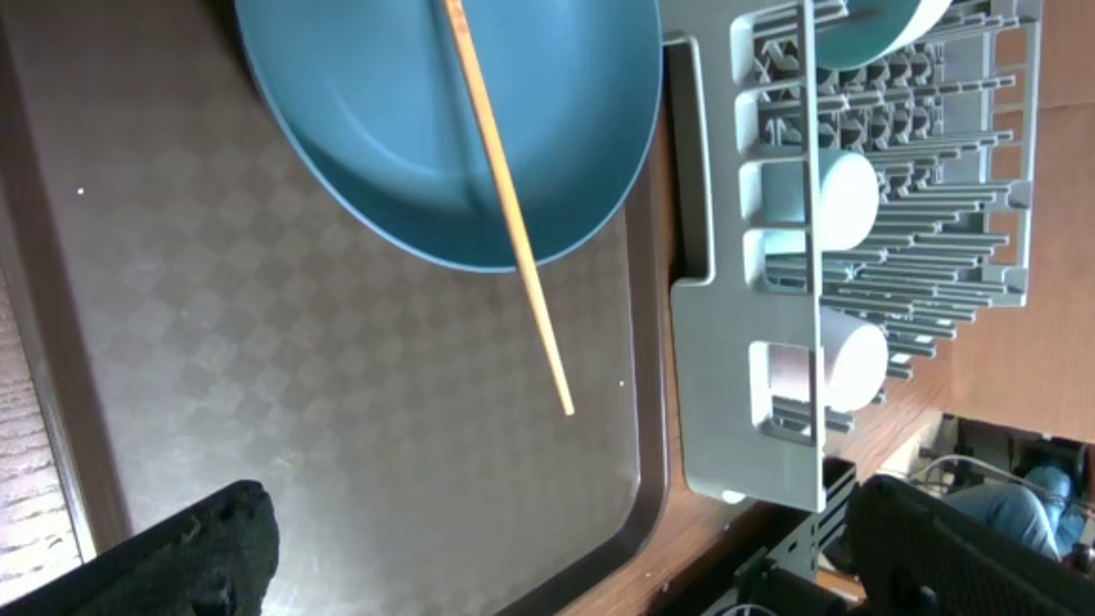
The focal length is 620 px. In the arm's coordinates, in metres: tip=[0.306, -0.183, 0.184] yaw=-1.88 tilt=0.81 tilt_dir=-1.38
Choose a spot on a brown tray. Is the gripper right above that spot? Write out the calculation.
Brown tray: at (256, 349)
Where the gripper would land: (220, 341)
Error right in the picture ~ 0.013 m
Error up in the picture ~ -0.005 m
Picture right, in the arm's axes = (cos(yaw), sin(yaw)) = (cos(-1.88), sin(-1.88)) = (-0.304, -0.953)
Picture up, in the arm's axes = (-sin(yaw), cos(yaw)) = (0.953, -0.304)
Move = error right * picture right + error up * picture up = 0.013 * (-0.304, -0.953) + (-0.005) * (0.953, -0.304) = (-0.009, -0.011) m
New position = tip + move = (0.306, -0.183) + (-0.009, -0.011) = (0.297, -0.194) m
Length of the move = sqrt((-0.009)**2 + (-0.011)**2) = 0.014 m
Lined up (within 0.02 m)? 0.014 < 0.02, so yes
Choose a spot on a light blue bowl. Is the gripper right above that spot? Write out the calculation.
Light blue bowl: at (340, 8)
Where the gripper would land: (220, 341)
Error right in the picture ~ 0.049 m
Error up in the picture ~ 0.132 m
Picture right, in the arm's axes = (cos(yaw), sin(yaw)) = (cos(-1.88), sin(-1.88)) = (-0.304, -0.953)
Picture up, in the arm's axes = (-sin(yaw), cos(yaw)) = (0.953, -0.304)
Move = error right * picture right + error up * picture up = 0.049 * (-0.304, -0.953) + 0.132 * (0.953, -0.304) = (0.111, -0.087) m
New position = tip + move = (0.306, -0.183) + (0.111, -0.087) = (0.417, -0.270) m
Length of the move = sqrt(0.111**2 + (-0.087)**2) = 0.141 m
Lined up (within 0.02 m)? 0.141 >= 0.02, so no
